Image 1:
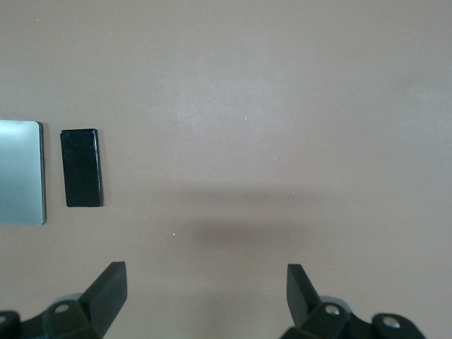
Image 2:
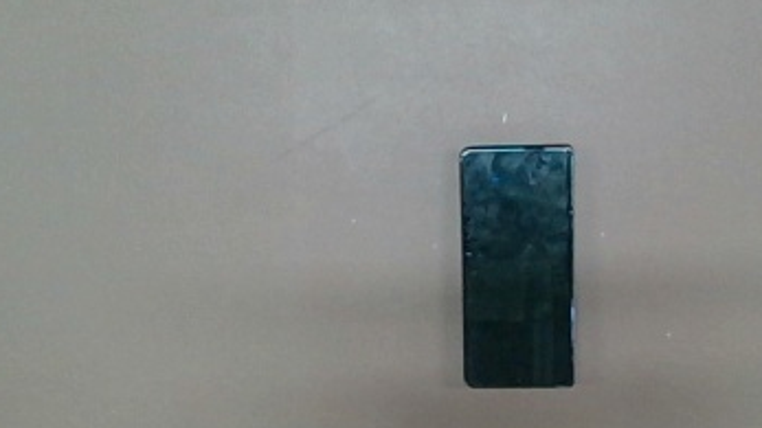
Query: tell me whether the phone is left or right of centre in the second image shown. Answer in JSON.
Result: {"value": "right"}
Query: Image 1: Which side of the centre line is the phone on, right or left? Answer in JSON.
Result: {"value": "left"}
